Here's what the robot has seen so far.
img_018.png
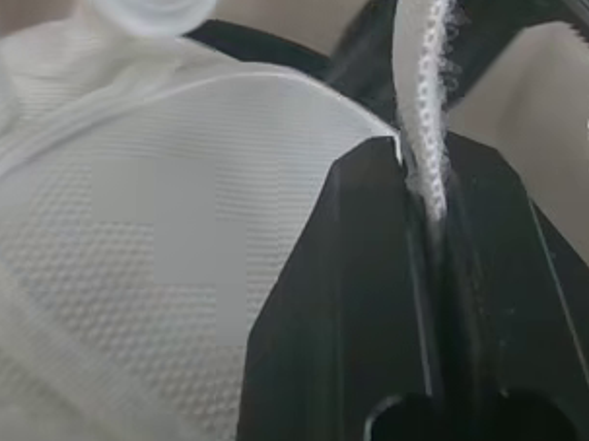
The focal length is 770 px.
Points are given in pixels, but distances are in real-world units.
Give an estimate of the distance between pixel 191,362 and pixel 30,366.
It comes to 1.8 centimeters.

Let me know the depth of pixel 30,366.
That's 9.1 centimeters.

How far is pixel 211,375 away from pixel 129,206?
Roughly 2.8 centimeters in a straight line.

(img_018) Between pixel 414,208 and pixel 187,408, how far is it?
Roughly 3.5 centimeters.

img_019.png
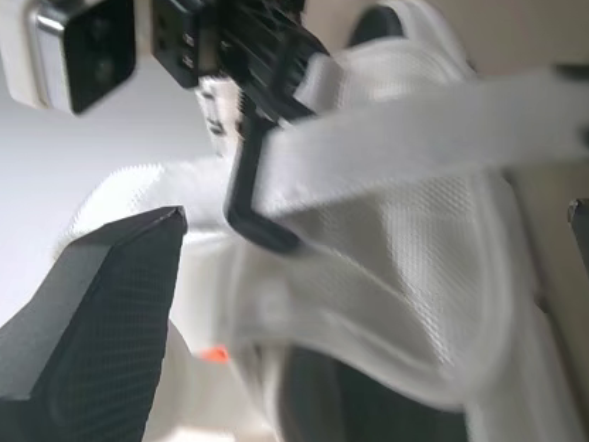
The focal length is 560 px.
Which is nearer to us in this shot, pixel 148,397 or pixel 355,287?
Pixel 148,397, it seems.

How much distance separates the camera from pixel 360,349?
About 13.2 centimeters from the camera.

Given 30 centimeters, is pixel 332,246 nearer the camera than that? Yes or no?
yes

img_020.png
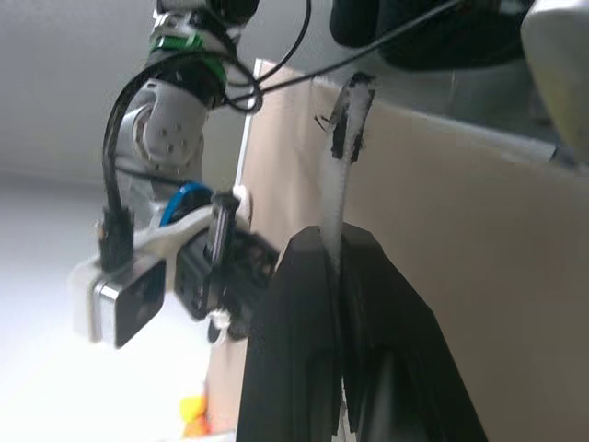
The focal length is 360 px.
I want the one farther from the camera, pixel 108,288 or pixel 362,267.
I think pixel 108,288.

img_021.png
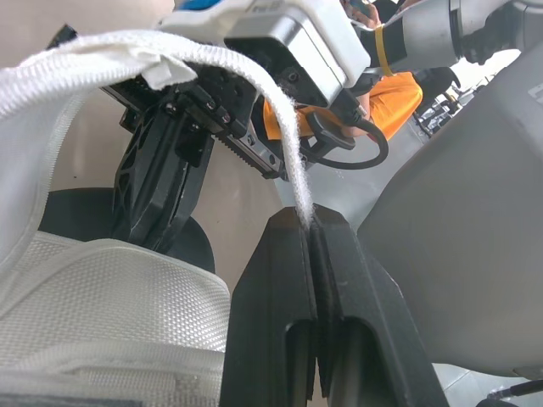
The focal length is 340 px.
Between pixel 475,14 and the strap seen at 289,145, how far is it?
Around 28.1 centimeters, point to point.

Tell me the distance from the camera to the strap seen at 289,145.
8.3 centimeters.

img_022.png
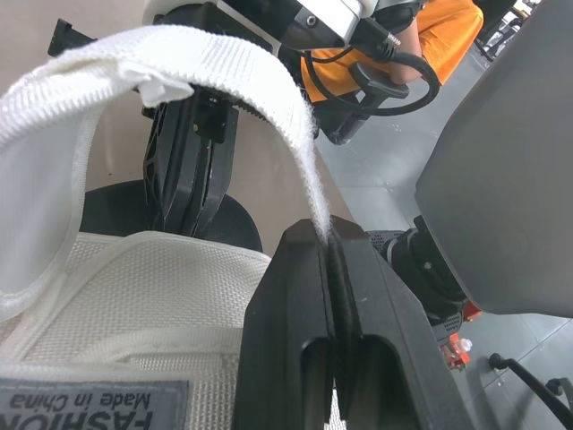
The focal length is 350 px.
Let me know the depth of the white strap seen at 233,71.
It's roughly 6.6 centimeters from the lens.

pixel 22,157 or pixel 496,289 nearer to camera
It looks like pixel 22,157 is nearer.

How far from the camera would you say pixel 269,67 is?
That's 7.2 centimeters.

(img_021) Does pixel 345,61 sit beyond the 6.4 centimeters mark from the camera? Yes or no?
yes

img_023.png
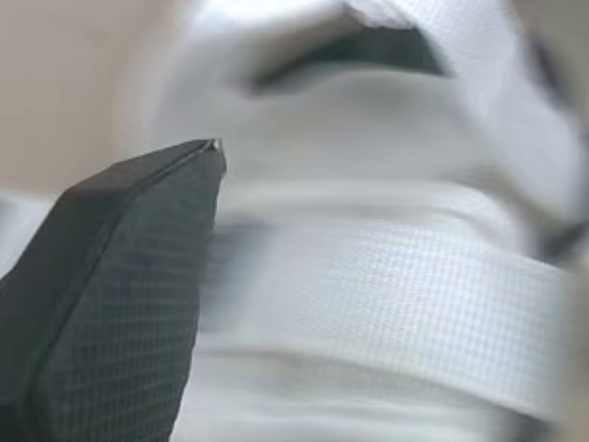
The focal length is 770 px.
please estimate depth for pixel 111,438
That's 7.2 centimeters.

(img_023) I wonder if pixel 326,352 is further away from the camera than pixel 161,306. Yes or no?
yes

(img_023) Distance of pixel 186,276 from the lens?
It's 9.1 centimeters away.

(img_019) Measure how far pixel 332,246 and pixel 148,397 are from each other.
My estimate is 7.0 centimeters.

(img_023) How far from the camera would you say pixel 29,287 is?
Around 7.0 centimeters.

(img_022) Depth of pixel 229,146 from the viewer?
Around 15.3 centimeters.

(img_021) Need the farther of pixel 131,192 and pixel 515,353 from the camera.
Pixel 515,353 lies farther out.

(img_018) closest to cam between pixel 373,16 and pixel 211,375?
Pixel 211,375 sits closer.

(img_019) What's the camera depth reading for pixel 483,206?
Close to 12.8 centimeters.

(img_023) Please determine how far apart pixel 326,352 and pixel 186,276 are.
Straight line: 4.4 centimeters.

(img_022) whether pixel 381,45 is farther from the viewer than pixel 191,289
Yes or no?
yes

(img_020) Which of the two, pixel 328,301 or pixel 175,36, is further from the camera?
Pixel 175,36 lies farther out.

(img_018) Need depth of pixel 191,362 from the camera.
8.9 centimeters.

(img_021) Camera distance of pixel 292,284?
Estimated at 6.2 centimeters.

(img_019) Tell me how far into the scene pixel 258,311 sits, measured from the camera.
Close to 14.2 centimeters.

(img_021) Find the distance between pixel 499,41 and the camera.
It's about 27.4 centimeters away.

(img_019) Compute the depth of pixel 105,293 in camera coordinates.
The camera is 7.1 centimeters from pixel 105,293.

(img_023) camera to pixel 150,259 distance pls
Pixel 150,259 sits about 8.1 centimeters away.

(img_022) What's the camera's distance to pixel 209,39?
6.9 centimeters.

